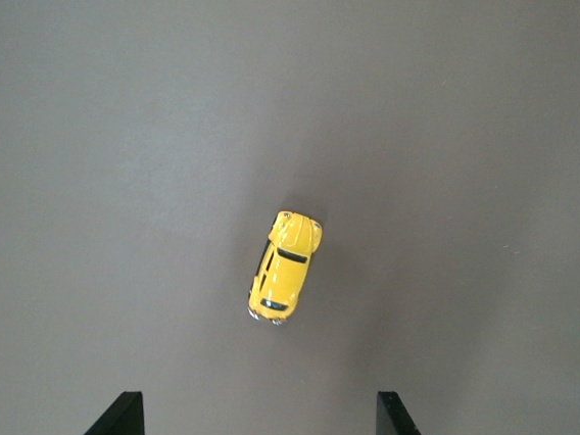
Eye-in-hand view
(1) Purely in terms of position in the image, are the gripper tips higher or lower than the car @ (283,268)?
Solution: lower
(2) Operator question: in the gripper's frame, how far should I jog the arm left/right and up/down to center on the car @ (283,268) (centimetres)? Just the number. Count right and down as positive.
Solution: (0.7, -2.7)
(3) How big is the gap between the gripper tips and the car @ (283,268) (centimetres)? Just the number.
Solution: 20.9
